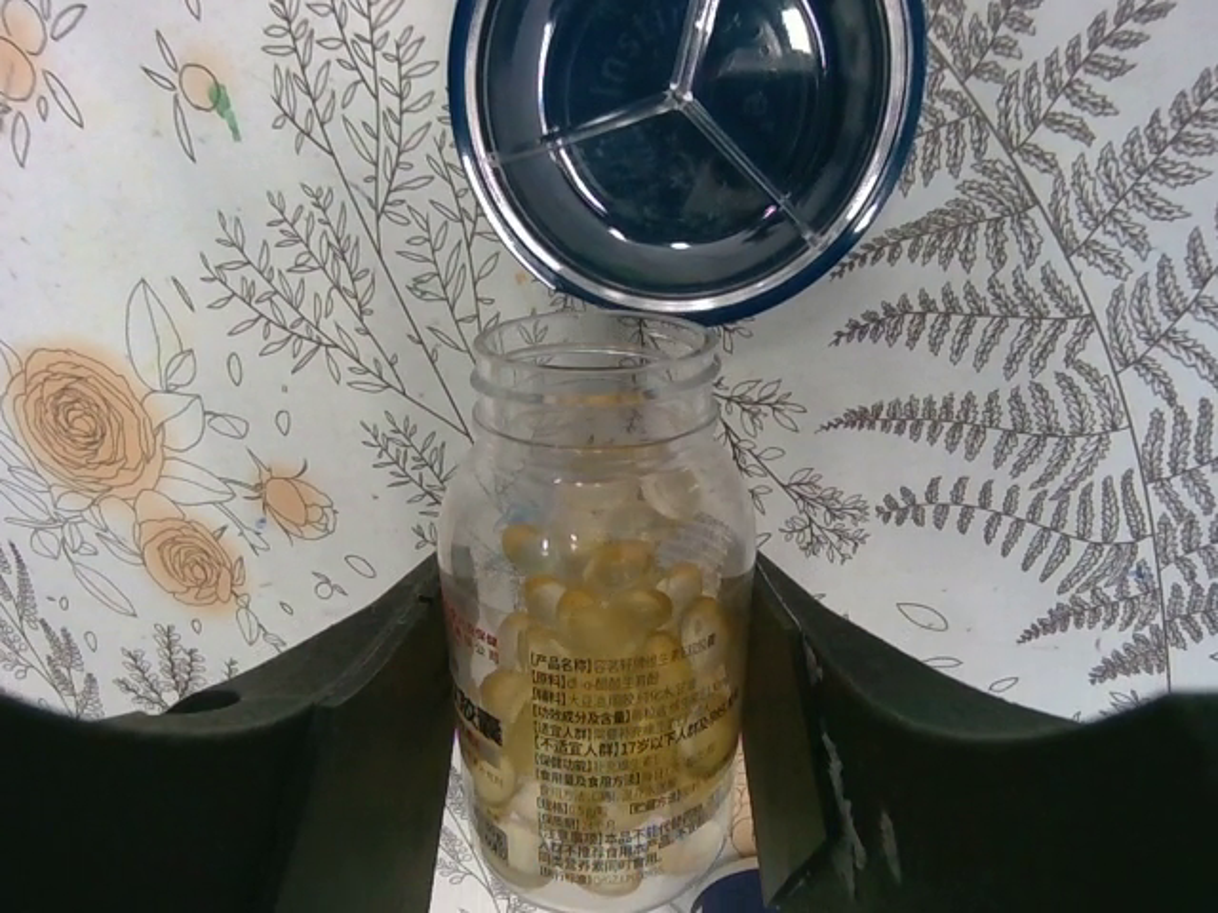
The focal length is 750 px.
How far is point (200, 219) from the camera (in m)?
0.154
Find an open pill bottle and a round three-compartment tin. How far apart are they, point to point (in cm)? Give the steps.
Open pill bottle: pixel (594, 647), depth ≈ 10.1 cm
Round three-compartment tin: pixel (686, 134), depth ≈ 12.6 cm
Difference across the image ≈ 8.2 cm
Depth difference = 12.6 − 10.1 = 2.5 cm
Distance = √(difference across the image² + depth difference²) = √(8.2² + 2.5²) = 8.6 cm
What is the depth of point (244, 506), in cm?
18.2
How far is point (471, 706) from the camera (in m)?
0.112
